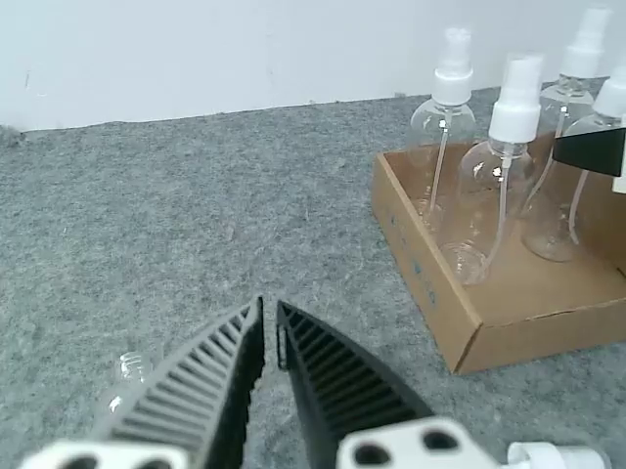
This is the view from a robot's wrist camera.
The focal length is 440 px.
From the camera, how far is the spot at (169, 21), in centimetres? 39.1 cm
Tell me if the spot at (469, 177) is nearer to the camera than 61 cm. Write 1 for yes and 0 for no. 1
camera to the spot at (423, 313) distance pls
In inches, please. 10.9 in
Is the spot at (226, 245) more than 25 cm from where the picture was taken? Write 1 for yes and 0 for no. 1
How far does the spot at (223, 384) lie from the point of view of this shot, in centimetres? 8.7 cm
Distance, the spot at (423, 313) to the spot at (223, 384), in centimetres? 20.9 cm
